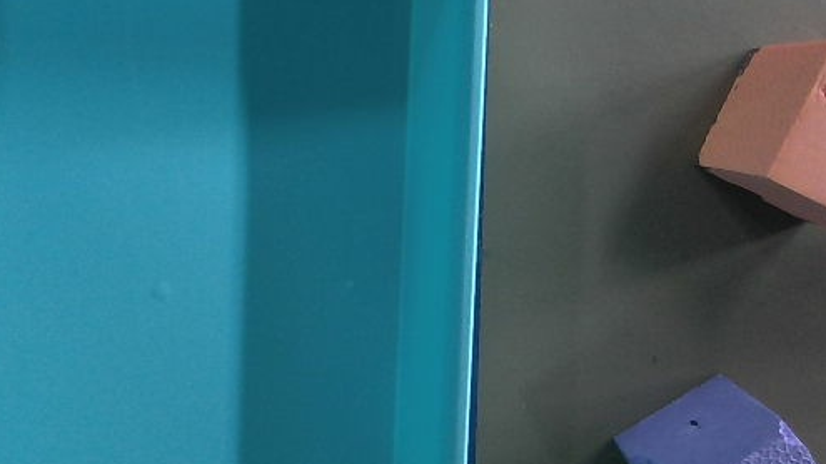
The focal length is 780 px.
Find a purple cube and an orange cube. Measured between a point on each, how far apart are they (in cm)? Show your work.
Purple cube: at (715, 453), depth ≈ 32.7 cm
Orange cube: at (785, 136), depth ≈ 30.8 cm
Difference in the image plane ≈ 13.6 cm
Depth difference = 32.7 - 30.8 = 1.9 cm
Straight-line distance = √(difference in the image plane² + depth difference²) = √(13.6² + 1.9²) = 13.7 cm
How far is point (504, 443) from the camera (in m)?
0.37
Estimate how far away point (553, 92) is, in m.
0.36
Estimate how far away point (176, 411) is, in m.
0.36
